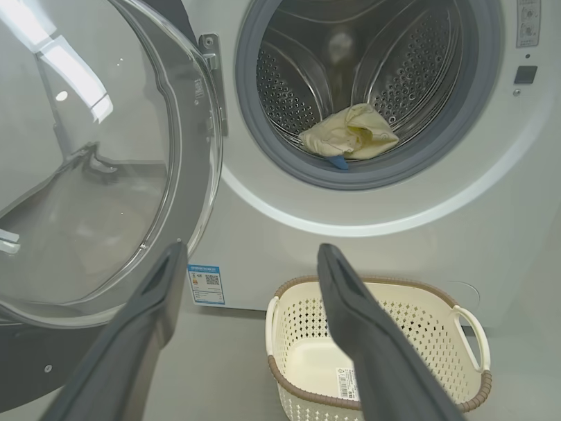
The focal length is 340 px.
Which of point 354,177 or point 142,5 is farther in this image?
point 354,177

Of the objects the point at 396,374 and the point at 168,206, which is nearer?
the point at 396,374

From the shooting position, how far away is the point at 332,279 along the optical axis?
9.1 cm

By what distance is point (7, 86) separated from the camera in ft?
0.698

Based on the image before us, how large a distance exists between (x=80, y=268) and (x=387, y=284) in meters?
0.480

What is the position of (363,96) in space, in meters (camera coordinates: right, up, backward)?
(0.190, 0.263, -0.791)

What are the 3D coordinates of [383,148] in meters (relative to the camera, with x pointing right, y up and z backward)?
(0.169, 0.103, -0.574)

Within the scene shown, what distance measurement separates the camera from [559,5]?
388mm

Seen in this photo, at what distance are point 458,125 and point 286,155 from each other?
24.0cm

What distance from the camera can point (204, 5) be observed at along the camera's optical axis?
41.5cm

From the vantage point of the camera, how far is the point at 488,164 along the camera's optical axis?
502 mm

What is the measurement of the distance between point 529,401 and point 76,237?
0.701 m

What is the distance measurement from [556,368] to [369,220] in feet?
1.389

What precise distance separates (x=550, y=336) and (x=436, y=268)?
0.299 m

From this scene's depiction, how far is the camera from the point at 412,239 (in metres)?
0.564

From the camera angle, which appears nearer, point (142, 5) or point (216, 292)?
point (142, 5)

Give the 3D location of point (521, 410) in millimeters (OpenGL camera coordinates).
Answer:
(377, -315, -553)

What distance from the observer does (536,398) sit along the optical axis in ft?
1.872

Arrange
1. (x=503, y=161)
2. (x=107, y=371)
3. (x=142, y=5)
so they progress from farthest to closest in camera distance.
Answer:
(x=503, y=161), (x=142, y=5), (x=107, y=371)

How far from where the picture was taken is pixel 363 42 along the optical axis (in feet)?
2.397

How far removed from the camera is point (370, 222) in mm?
575

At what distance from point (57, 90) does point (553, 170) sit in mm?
594

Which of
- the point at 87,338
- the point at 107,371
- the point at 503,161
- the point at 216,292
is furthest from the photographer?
the point at 216,292
